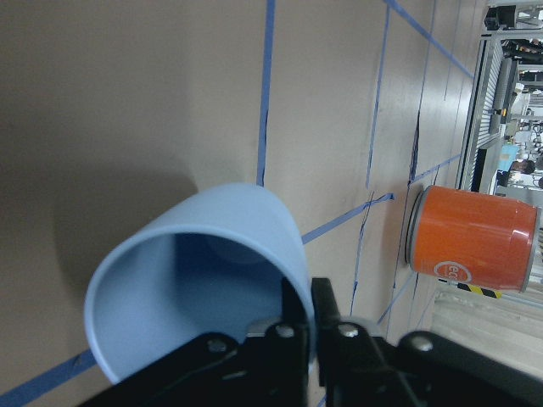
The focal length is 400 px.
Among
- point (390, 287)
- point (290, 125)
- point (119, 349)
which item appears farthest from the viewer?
point (390, 287)

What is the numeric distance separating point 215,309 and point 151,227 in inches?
3.32

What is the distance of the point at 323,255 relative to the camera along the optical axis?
41.1cm

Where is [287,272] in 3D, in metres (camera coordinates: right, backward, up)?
(0.003, -0.131, -0.023)

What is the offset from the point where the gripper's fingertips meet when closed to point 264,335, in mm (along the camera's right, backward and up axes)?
(-15, 49, 2)

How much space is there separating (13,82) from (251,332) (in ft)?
0.378

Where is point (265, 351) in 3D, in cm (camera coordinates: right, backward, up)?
(-0.3, -10.3, -3.9)

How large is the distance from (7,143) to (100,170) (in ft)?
0.125

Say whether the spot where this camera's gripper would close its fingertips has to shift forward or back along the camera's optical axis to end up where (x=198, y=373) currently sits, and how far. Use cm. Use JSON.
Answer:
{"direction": "back", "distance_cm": 6.3}

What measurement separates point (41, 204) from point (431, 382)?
145mm

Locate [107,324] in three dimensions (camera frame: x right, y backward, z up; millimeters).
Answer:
(-63, -146, -45)

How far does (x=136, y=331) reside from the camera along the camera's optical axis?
0.160m

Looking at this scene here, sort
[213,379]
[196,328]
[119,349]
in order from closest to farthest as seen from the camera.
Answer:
[213,379]
[119,349]
[196,328]

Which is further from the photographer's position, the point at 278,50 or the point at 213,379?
the point at 278,50

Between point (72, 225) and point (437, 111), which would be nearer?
point (72, 225)

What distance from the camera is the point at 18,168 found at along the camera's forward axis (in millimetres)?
141

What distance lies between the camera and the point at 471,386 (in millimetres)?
89

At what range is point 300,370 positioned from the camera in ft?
0.313

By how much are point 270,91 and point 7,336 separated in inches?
7.82

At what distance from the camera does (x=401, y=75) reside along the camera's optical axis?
529 mm

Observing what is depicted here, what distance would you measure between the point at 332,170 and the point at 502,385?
30.6 cm

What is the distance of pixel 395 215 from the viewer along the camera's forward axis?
65.0 cm

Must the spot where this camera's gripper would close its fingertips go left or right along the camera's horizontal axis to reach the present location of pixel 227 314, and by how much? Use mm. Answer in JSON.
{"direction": "left", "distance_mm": 37}

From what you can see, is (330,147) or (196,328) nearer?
(196,328)

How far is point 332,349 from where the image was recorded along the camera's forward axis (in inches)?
4.31

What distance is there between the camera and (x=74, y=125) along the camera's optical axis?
0.509 feet

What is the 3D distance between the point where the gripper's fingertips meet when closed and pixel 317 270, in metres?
0.249
